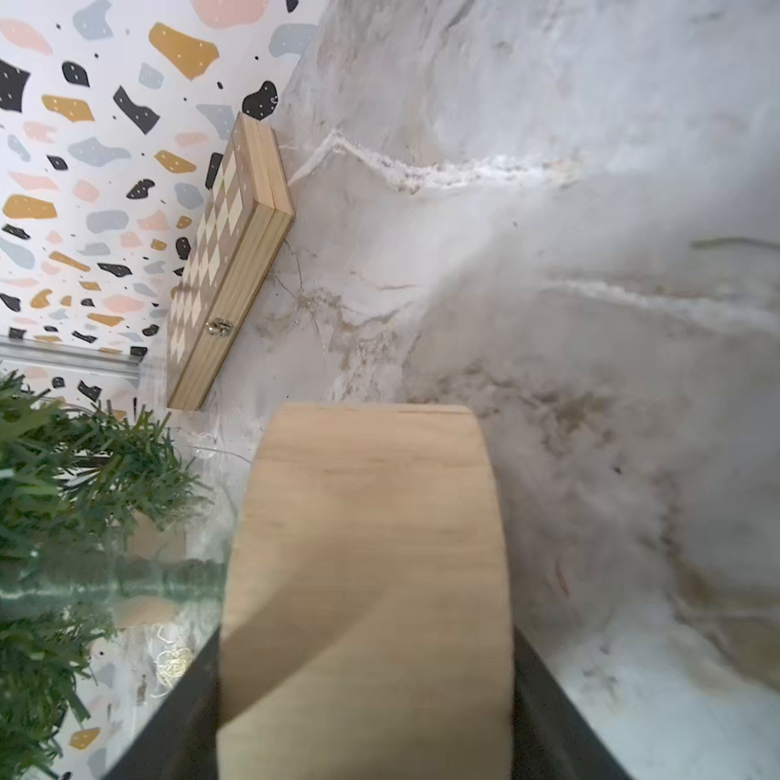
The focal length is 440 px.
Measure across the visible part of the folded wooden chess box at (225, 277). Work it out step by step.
True size ≈ 25.6 cm
Edge pixels: (178, 410), (275, 138)
Apparent size = sqrt((275 - 178)^2 + (410 - 138)^2) = 289 px
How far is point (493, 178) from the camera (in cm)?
16.7
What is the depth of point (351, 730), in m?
0.071
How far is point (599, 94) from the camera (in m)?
0.135
